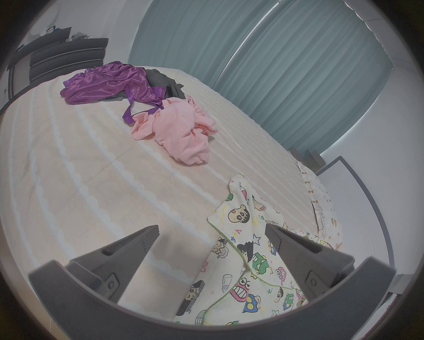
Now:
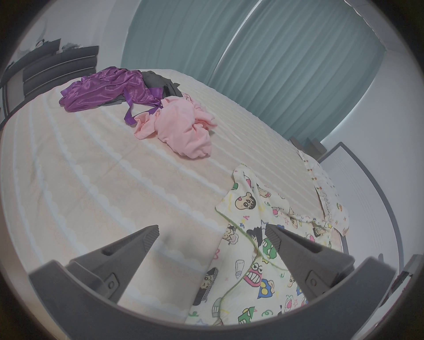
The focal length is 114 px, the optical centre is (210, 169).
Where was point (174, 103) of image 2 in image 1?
[175, 105]
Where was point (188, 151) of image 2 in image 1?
[184, 157]
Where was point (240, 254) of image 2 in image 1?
[229, 268]
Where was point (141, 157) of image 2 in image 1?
[135, 159]
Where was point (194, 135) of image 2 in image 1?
[192, 140]
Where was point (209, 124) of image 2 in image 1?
[209, 130]
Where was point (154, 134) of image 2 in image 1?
[152, 136]
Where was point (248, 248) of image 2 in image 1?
[237, 262]
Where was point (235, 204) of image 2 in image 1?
[228, 217]
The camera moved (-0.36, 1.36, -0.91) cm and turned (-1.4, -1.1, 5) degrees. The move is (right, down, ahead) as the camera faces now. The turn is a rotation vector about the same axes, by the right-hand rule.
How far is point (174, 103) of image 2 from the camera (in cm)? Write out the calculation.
In image 1: (175, 105)
Lens distortion: too large to triangulate
Depth by eye ≈ 26.0 cm
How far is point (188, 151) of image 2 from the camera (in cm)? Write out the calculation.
In image 1: (184, 157)
Lens distortion: small
Corrected for the turn = (184, 157) rotated by (1.4, 1.1, -5) degrees = (185, 156)
Disparity in y = 156 - 151 = 5 px, too small to triangulate
Depth by eye ≈ 24.8 cm
